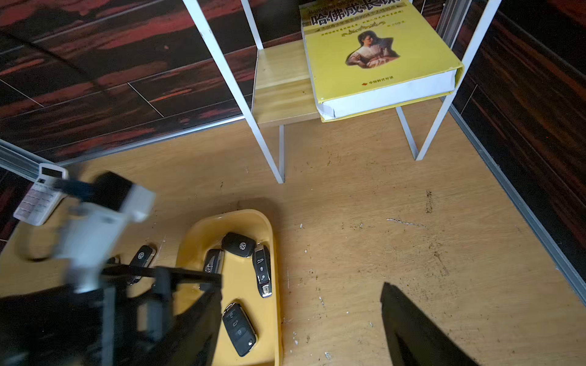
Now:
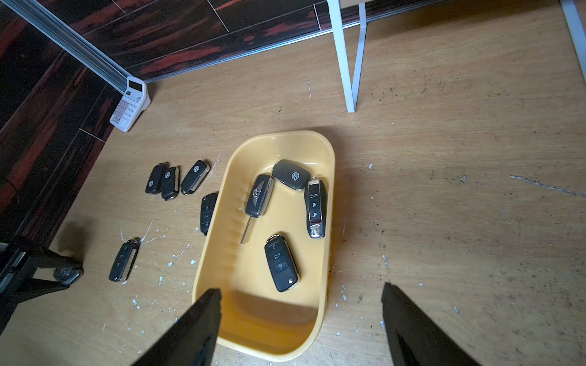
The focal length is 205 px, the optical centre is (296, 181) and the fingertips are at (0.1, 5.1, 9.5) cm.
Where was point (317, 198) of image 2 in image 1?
[263, 262]
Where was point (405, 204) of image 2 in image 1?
[329, 251]
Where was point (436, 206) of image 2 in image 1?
[348, 249]
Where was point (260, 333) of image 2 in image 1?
out of view
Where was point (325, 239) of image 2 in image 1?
[274, 296]
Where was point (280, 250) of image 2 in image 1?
[237, 317]
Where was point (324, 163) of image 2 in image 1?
[264, 230]
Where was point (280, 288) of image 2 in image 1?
[241, 353]
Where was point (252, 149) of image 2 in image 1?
[200, 230]
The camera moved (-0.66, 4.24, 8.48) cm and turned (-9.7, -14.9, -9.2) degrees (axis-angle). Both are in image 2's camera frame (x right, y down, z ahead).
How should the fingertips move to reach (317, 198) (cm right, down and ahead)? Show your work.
Same point in image 1: (263, 262)
Lens distortion: small, but non-square pixels can throw off triangulation
Depth by eye ≈ 28.7 cm
Right of the camera ≈ 2.9 cm
Down from the camera ≈ 2.2 cm
From the fingertips = (right, down, depth) - fingertips = (2.9, 2.2, 28.7) - (0.1, 5.1, 9.5) = (2.8, -2.9, 19.2) cm
Between the fingers? no
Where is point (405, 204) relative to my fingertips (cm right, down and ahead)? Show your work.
Same point in image 1: (329, 251)
Lens distortion: small
Without the rotation = (329, 251) rotated by (9.7, 14.9, 9.2) degrees = (375, 226)
Disparity in x = 375 - 405 = -30 px
Pixels from centre = 375 - 296 = 79 px
Depth = (focal length * move right - pixels from centre * move ahead) / disparity = (205 * (-0.66) - 79 * 8.48) / (-30) = (-135.3 - 669.92) / (-30) = -805.22 / (-30) = 26.8 cm
Right of the camera ≈ 14.2 cm
Down from the camera ≈ 2.8 cm
From the fingertips = (right, down, depth) - fingertips = (14.2, 2.8, 26.8) - (0.1, 5.1, 9.5) = (14.1, -2.3, 17.3) cm
Between the fingers? no
